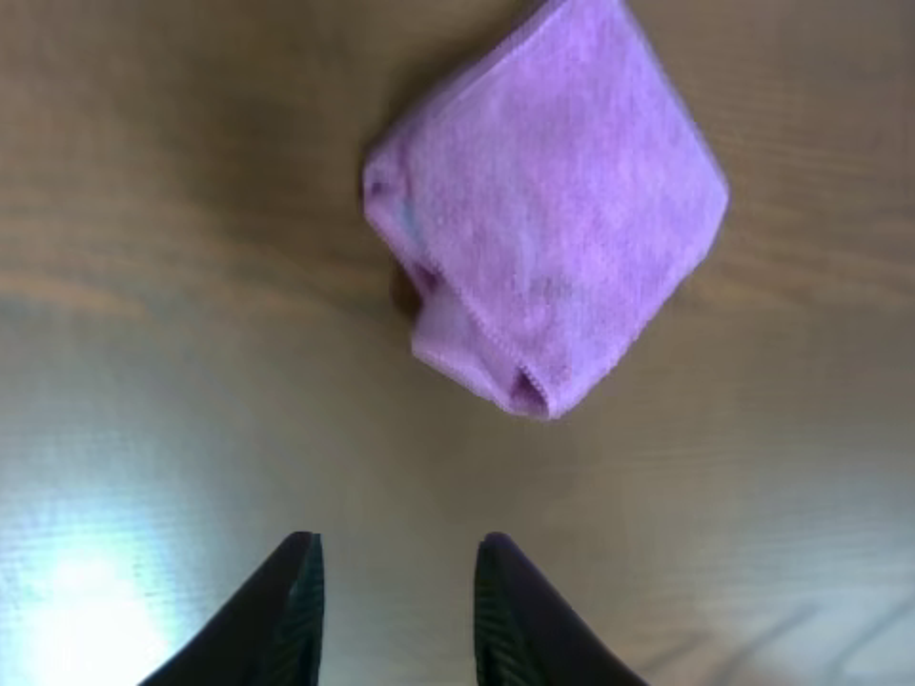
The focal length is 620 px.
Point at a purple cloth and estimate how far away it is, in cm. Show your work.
Pixel: (548, 189)
Edge pixels: (417, 322), (681, 103)
Size in pixels = √((681 - 417)² + (322 - 103)²) = 343 px
Actual size ≈ 15.0 cm
Distance from the camera = focal length × actual size / size in pixels = 620 × 15.0 / 343 = 27.1 cm
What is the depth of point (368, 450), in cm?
27.4
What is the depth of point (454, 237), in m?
0.236
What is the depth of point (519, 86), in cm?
24.2
